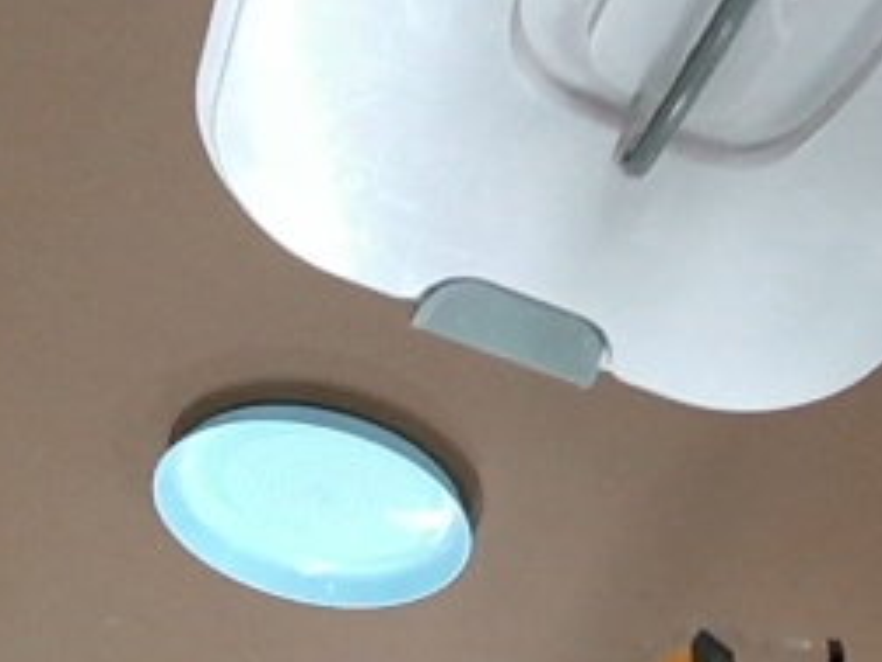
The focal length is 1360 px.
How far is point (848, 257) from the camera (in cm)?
42.0
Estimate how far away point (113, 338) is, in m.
0.70
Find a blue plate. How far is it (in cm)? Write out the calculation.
Location: (316, 506)
Endpoints: (157, 466), (470, 544)
Size in pixels = √((470 - 157)² + (544 - 466)²) = 323 px
True size ≈ 18.1 cm
Depth = focal length × true size / size in pixels = 1360 × 18.1 / 323 = 76.2 cm
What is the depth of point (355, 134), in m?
0.39
